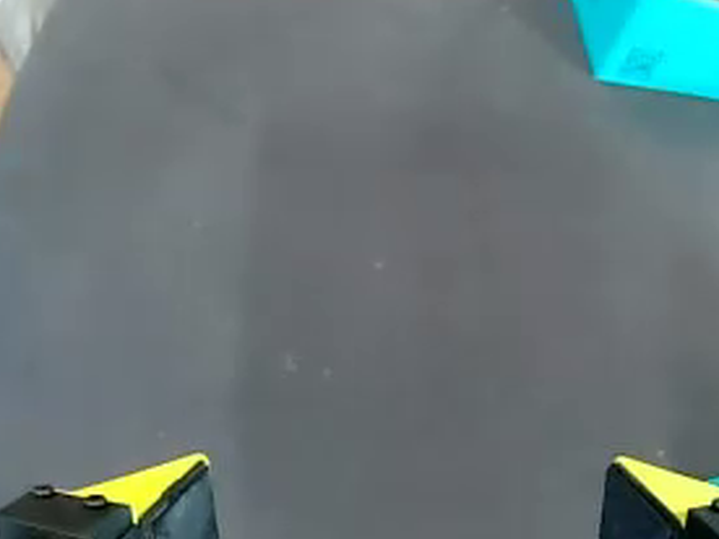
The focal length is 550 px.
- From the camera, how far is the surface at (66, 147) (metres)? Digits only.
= 0.479
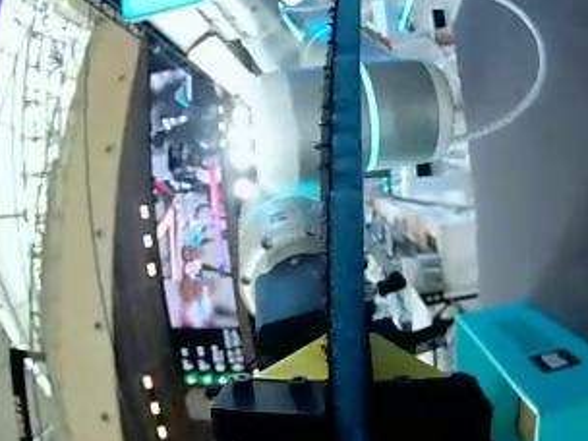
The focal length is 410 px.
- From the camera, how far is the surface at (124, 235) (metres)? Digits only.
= 6.013
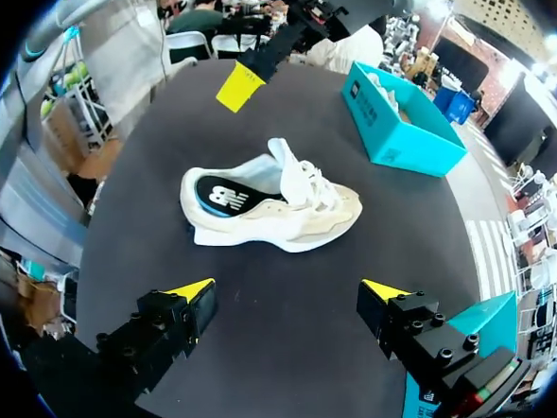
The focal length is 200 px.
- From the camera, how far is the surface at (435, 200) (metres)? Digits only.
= 0.424
